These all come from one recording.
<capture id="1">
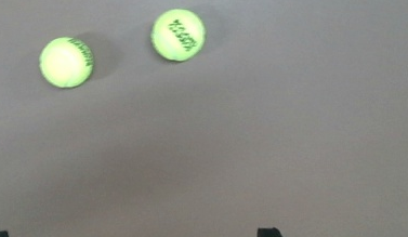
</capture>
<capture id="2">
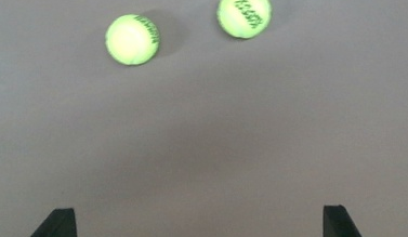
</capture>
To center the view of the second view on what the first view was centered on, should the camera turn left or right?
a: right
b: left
a
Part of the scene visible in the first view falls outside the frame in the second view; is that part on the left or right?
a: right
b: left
a
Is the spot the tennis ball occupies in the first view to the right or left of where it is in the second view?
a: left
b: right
a
